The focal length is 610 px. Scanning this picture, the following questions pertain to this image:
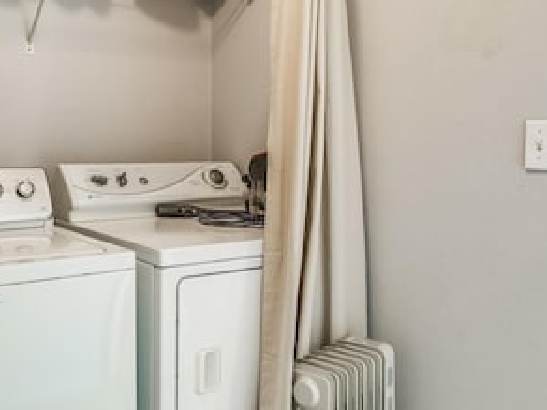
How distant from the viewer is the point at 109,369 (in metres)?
1.45

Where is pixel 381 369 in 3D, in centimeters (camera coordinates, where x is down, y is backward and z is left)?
(42, -165, -27)

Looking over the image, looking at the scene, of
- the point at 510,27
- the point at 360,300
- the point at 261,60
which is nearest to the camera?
the point at 510,27

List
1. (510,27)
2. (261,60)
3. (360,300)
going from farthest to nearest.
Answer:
(261,60) > (360,300) > (510,27)

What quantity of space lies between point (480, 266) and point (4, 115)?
5.14 ft

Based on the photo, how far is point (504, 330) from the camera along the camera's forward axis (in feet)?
5.20

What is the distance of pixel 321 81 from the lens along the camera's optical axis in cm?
163

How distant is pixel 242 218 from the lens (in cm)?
194

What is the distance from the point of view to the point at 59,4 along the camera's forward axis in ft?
6.82

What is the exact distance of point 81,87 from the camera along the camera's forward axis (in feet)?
7.11

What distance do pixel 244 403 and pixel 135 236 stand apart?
53 cm

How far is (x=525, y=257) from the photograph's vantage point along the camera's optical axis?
1.53 metres

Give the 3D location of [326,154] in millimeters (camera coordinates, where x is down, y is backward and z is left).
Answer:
(-143, -1684, -141)

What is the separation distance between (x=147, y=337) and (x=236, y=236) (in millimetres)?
368

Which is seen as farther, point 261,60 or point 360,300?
point 261,60

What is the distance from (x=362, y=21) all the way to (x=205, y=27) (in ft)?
2.87

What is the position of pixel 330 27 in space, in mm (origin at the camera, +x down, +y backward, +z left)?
(-494, -1663, -154)

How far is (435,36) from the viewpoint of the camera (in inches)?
65.3

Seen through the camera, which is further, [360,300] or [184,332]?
[360,300]

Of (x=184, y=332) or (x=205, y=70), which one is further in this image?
(x=205, y=70)

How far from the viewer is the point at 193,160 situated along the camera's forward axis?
2.52 m

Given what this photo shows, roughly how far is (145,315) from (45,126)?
36.7 inches

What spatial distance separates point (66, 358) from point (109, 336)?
0.11m
